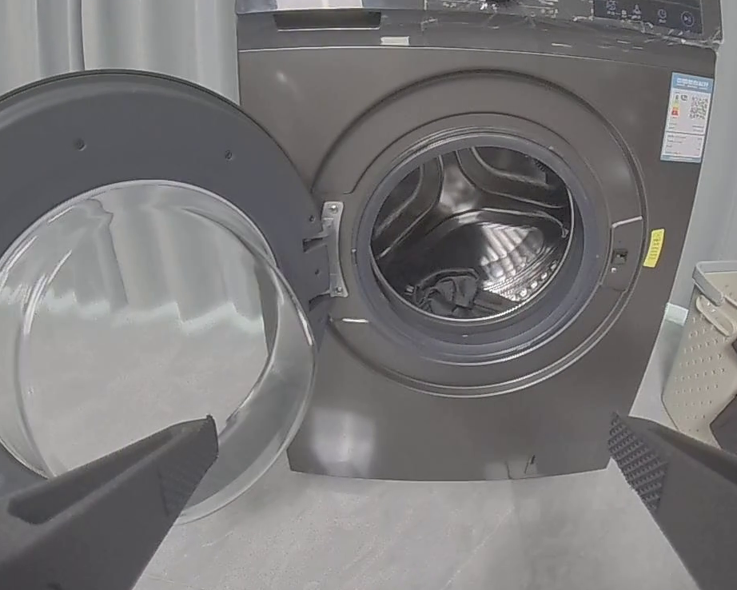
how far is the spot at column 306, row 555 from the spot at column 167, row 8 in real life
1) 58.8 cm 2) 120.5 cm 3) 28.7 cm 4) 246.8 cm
2)

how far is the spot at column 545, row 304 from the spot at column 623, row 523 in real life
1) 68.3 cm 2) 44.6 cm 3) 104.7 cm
2)

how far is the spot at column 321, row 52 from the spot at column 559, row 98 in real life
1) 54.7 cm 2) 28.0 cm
2)

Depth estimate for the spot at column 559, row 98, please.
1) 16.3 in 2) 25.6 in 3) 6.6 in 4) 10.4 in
1)

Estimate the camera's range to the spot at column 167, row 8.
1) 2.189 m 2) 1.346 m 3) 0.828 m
3)

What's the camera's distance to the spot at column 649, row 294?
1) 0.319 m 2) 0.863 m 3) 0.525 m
3)

